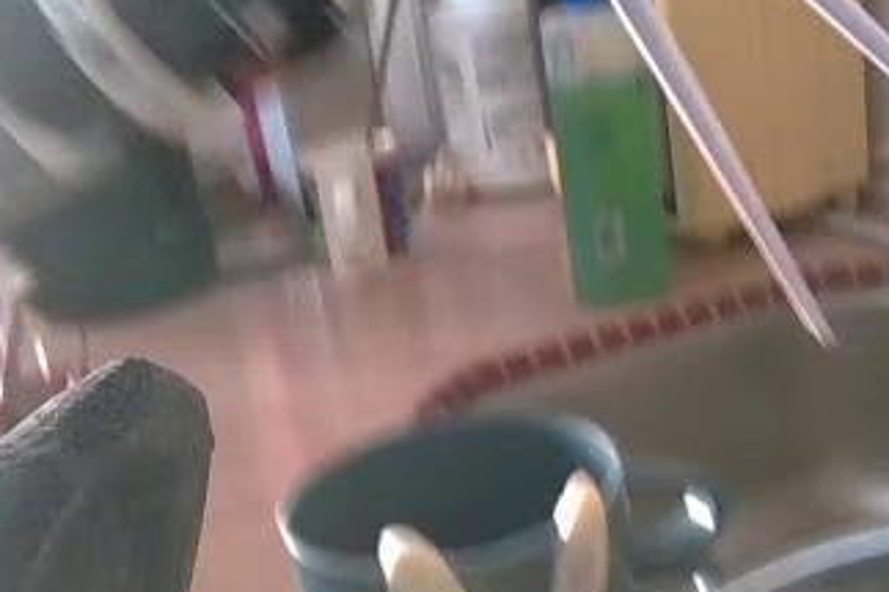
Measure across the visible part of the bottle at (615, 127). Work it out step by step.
True size ≈ 6.2 cm
Endpoints: (555, 135), (662, 122)
Size in pixels = √((662 − 555)² + (135 − 122)²) = 108 px
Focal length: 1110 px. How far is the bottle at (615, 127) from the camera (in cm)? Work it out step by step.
Distance = focal length × true size / size in pixels = 1110 × 6.2 / 108 = 63.7 cm
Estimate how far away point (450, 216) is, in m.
0.950
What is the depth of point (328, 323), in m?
0.727
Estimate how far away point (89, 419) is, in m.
0.081
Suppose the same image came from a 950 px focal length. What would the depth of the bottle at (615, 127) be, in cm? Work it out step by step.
Distance = focal length × true size / size in pixels = 950 × 6.2 / 108 = 54.5 cm
